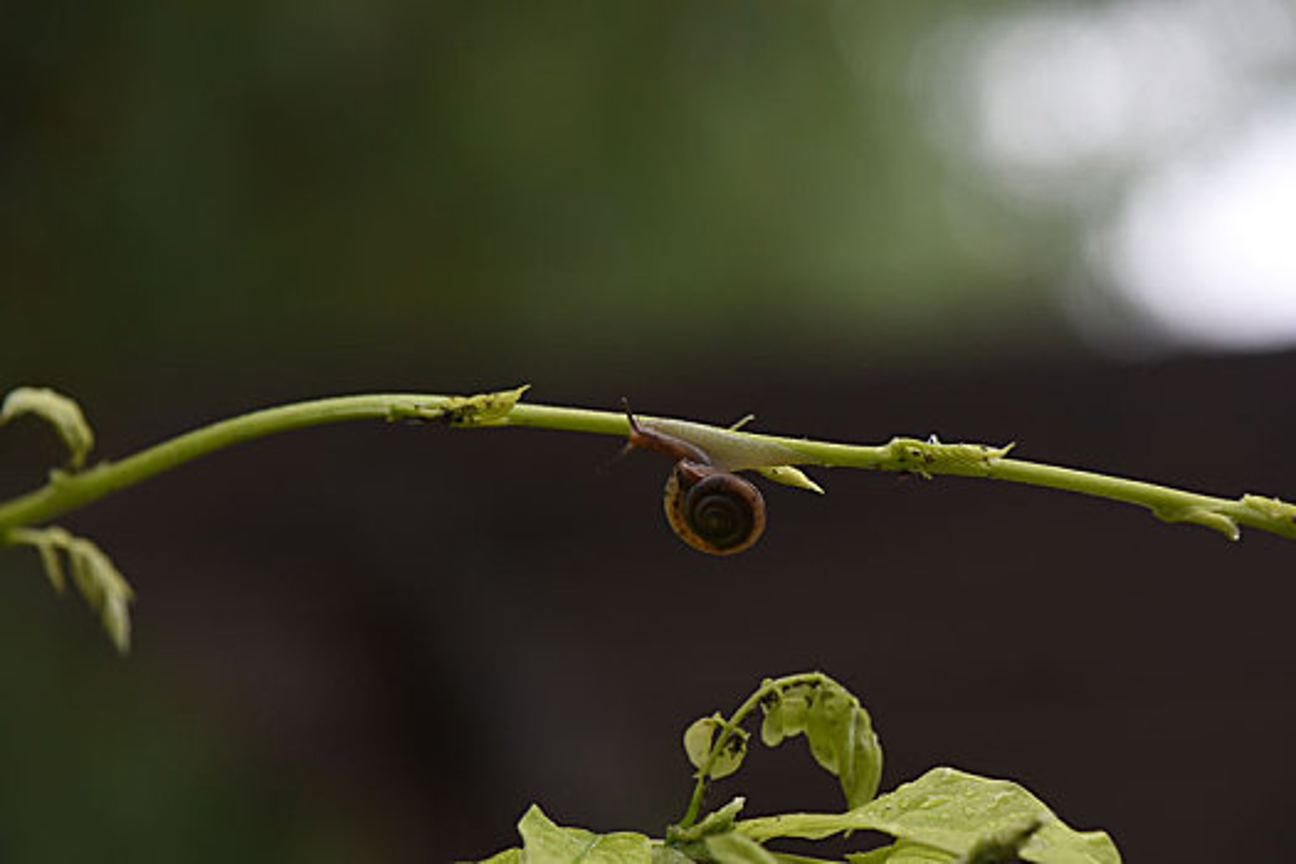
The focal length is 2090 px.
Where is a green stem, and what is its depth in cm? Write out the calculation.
Location: (734, 729)
Edges: (677, 825), (805, 672)
Span in pixels = √((805 - 677)² + (825 - 672)²) = 199 px
Real span ≈ 2.4 cm
Distance from the camera = focal length · real span / span in pixels = 2090 · 2.4 / 199 = 25.2 cm
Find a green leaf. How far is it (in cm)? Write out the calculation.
Location: (85, 576)
Edges: (38, 529), (129, 650)
Span in pixels = √((129 - 38)² + (650 - 529)²) = 151 px
Real span ≈ 1.7 cm
Distance from the camera = focal length · real span / span in pixels = 2090 · 1.7 / 151 = 23.5 cm
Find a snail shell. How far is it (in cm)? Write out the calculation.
Location: (714, 509)
Edges: (667, 485), (759, 534)
Span in pixels = √((759 - 667)² + (534 - 485)²) = 104 px
Real span ≈ 1.2 cm
Distance from the camera = focal length · real span / span in pixels = 2090 · 1.2 / 104 = 24.1 cm
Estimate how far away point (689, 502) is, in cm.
24.0
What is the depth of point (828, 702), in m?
0.250
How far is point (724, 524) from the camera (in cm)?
23.9
